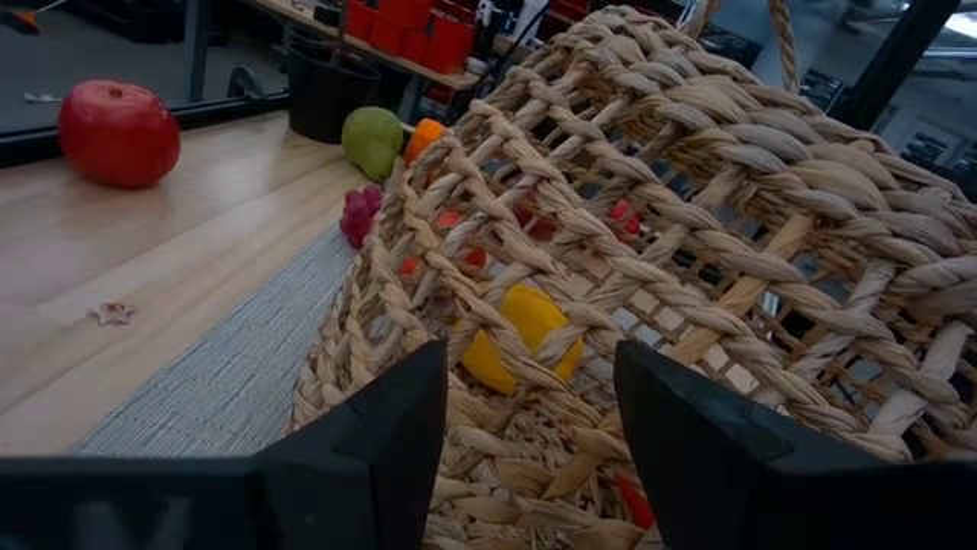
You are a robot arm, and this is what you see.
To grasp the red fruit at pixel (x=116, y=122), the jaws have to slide left.
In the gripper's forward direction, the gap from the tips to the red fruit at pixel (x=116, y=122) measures 29 cm.
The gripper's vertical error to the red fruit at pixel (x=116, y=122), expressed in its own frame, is 4 cm up.
